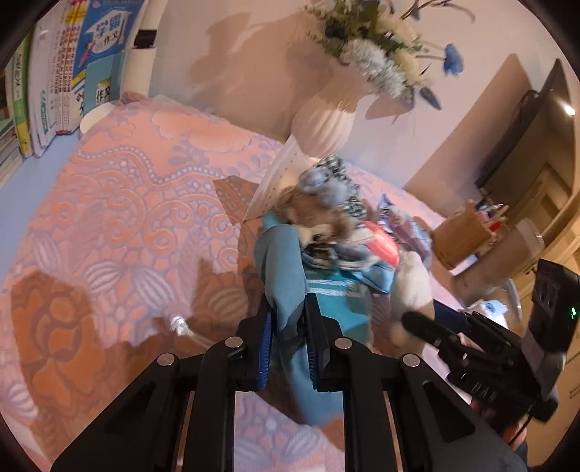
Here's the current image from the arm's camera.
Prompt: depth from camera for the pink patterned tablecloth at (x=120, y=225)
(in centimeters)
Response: Roughly 13.7 cm.

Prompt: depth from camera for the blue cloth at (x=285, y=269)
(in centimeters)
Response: Roughly 11.2 cm.

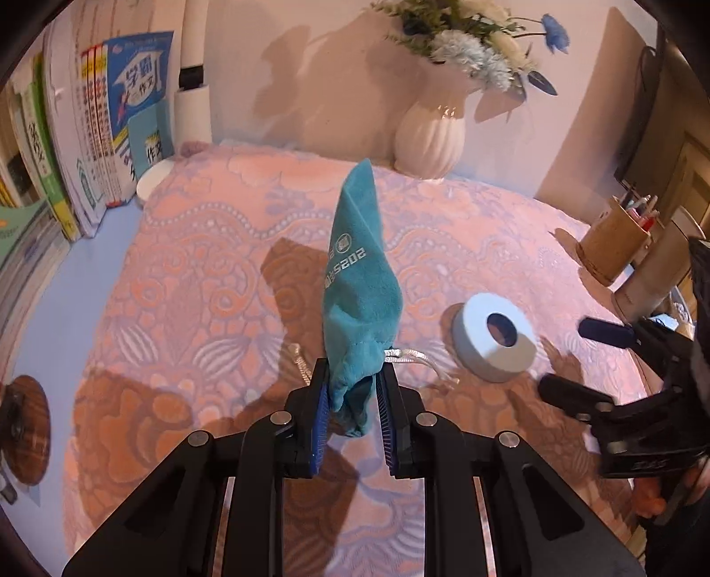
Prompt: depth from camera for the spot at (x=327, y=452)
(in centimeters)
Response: Roughly 11.9 cm.

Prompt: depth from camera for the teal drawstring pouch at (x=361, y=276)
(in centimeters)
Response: Roughly 11.4 cm.

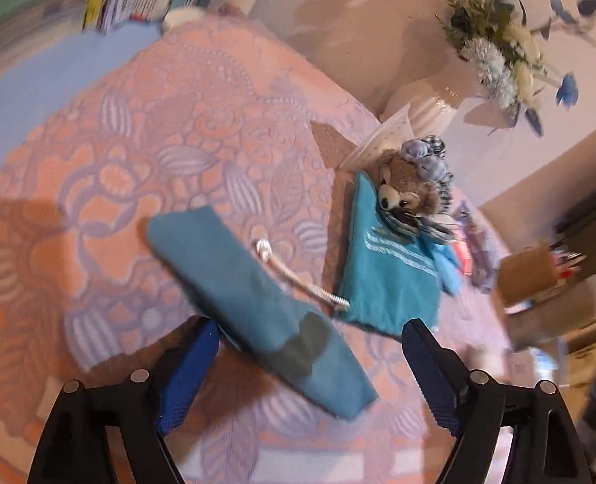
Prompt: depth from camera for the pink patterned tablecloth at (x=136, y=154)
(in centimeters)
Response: Roughly 12.5 cm.

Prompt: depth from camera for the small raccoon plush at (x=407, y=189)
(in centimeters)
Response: Roughly 19.1 cm.

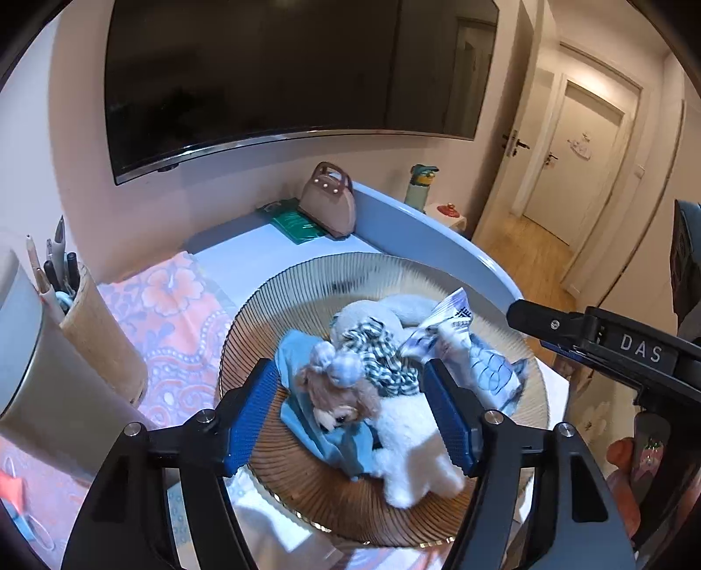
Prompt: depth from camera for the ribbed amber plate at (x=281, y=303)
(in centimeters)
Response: Roughly 24.0 cm.

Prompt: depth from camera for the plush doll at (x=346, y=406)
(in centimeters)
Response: Roughly 16.2 cm.

